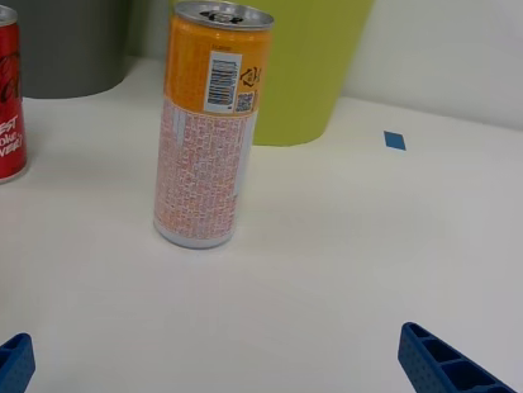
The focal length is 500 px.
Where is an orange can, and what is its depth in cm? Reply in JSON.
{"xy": [215, 66], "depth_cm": 23.5}
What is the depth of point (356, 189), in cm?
39.2
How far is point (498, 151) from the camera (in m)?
0.501
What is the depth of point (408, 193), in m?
0.398
